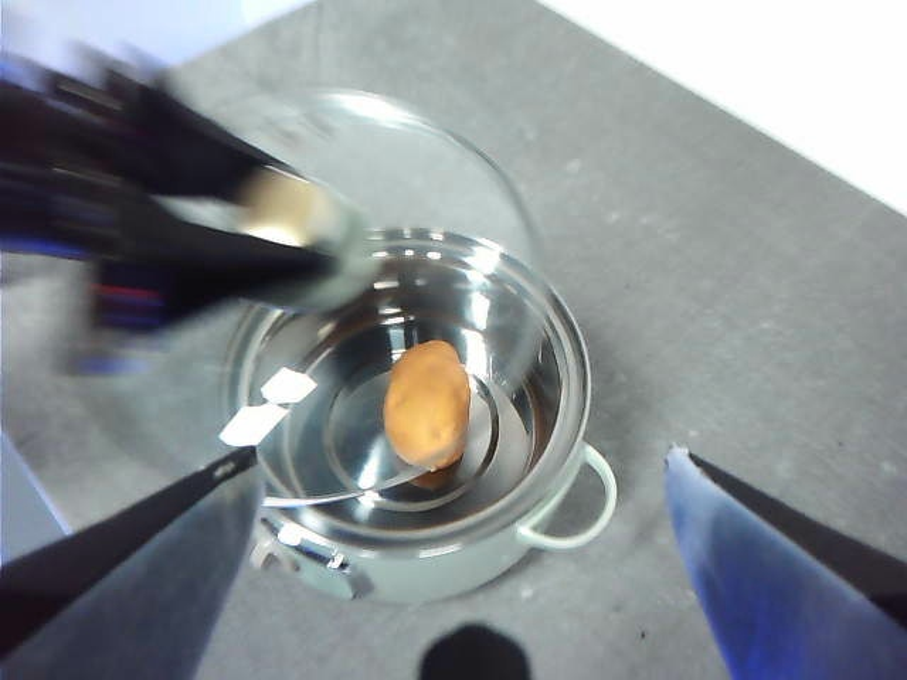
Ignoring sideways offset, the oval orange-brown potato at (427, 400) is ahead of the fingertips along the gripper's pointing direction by 27.1 centimetres.
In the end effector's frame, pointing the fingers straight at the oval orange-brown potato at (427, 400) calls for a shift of 2.5 centimetres left and 12.3 centimetres down.
